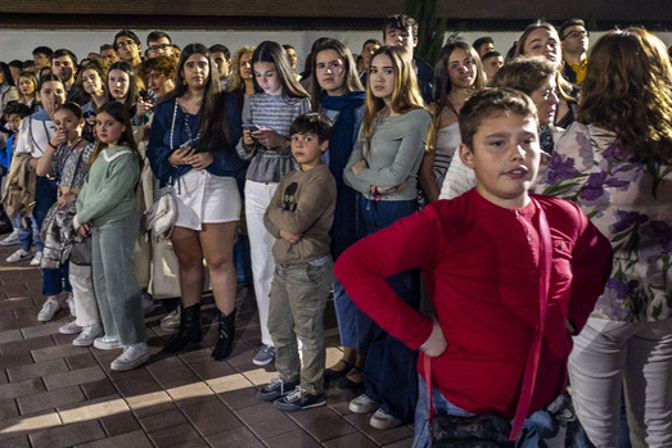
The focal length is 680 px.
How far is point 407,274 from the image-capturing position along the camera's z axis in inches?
151

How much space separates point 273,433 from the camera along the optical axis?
3.83m

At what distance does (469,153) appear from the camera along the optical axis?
208 centimetres

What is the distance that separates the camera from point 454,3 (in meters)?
21.2

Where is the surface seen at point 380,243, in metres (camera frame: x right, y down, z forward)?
(0.12, 0.05, 2.00)

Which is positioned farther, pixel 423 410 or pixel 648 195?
pixel 648 195

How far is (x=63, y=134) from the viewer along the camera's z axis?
5276 millimetres

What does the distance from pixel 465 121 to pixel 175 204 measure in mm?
3049

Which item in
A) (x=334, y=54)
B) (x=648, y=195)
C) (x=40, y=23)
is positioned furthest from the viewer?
(x=40, y=23)

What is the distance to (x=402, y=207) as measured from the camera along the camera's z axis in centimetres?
397

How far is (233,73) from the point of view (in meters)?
5.70

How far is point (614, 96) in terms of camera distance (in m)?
2.59

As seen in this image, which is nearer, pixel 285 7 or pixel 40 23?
pixel 40 23

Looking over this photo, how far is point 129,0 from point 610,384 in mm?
16366

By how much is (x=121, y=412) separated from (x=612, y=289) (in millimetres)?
2852

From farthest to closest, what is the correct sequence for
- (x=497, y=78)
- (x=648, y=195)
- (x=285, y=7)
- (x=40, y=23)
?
1. (x=285, y=7)
2. (x=40, y=23)
3. (x=497, y=78)
4. (x=648, y=195)

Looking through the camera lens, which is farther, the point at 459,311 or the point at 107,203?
the point at 107,203

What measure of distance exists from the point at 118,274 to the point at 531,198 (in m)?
3.24

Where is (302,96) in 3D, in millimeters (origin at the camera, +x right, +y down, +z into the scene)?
(-245, -900, 4684)

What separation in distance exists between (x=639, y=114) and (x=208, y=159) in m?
2.91

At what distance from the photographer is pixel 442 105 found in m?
4.31

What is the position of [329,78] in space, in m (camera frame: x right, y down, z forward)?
(-0.05, -0.96, 4.40)

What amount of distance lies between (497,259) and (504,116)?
0.42 metres
